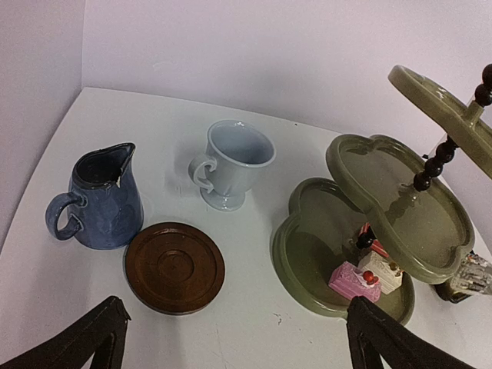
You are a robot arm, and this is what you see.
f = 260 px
**Question:** Vertical direction only, in the image: which way is the brown saucer at [174, 268] from the dark blue glazed mug, up or down?
**Answer:** down

**Question:** Please say which way the dark blue glazed mug must be moved horizontally for it to be centred in this photo.
**Answer:** right

**Question:** If you had to move the brown saucer at [174, 268] by hand to line it up with the gripper, which sideways direction in the image would you move it?
**Answer:** right

